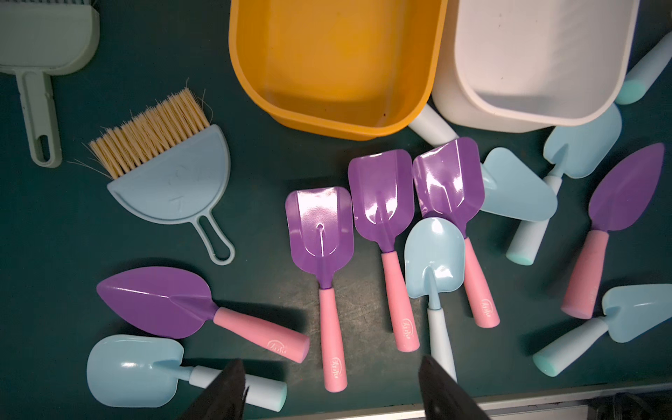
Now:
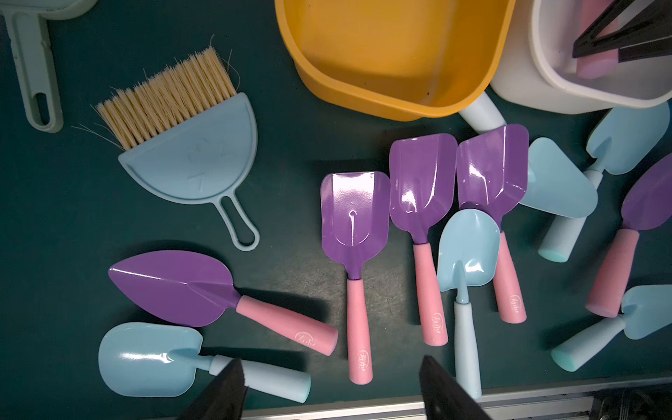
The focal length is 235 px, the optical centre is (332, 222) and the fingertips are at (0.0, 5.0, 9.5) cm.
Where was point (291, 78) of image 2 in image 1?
[258, 110]
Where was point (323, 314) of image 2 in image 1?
[299, 324]
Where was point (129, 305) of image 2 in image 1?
[116, 318]
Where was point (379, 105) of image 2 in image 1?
[334, 130]
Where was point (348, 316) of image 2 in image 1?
[321, 324]
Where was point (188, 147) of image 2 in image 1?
[168, 174]
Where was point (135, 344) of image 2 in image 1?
[120, 356]
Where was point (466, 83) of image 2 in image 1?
[410, 104]
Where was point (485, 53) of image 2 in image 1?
[422, 78]
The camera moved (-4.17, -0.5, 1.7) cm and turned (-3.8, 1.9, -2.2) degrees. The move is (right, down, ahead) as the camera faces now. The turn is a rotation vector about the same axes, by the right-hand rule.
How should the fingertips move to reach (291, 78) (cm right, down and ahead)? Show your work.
Same point in image 1: (258, 110)
Lens distortion: small
Corrected for the turn = (258, 110) rotated by (3.8, -1.9, 2.2) degrees = (251, 86)
Parallax in x = 251 - 291 = -40 px
Pixels from centre = 251 - 332 = -81 px
Depth = (focal length * move right - pixels from centre * move ahead) / parallax = (235 * (-4.17) - (-81) * 1.7) / (-40) = (-979.95 - (-137.7)) / (-40) = -842.25 / (-40) = 21.1 cm
Right of the camera: about -3.7 cm
Down from the camera: about -12.1 cm
From the fingertips = (right, down, depth) - fingertips = (-3.7, -12.1, 21.1) - (0.0, 5.0, 9.5) = (-3.7, -17.1, 11.6) cm
If I closed now, would that point be between the fingertips? no
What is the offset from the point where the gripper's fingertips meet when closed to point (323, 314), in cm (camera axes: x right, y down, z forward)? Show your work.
Same point in image 1: (299, 324)
Lens distortion: small
Corrected for the turn = (299, 324) rotated by (3.8, -1.9, 2.2) degrees = (288, 305)
Parallax in x = 288 - 323 = -35 px
Pixels from centre = 288 - 332 = -44 px
Depth = (focal length * move right - pixels from centre * move ahead) / parallax = (235 * (-4.17) - (-44) * 1.7) / (-35) = (-979.95 - (-74.8)) / (-35) = -905.15 / (-35) = 25.9 cm
Right of the camera: about -1.0 cm
Down from the camera: about 9.5 cm
From the fingertips = (right, down, depth) - fingertips = (-1.0, 9.5, 25.9) - (0.0, 5.0, 9.5) = (-1.0, 4.5, 16.4) cm
If I closed now, would that point be between the fingertips? no
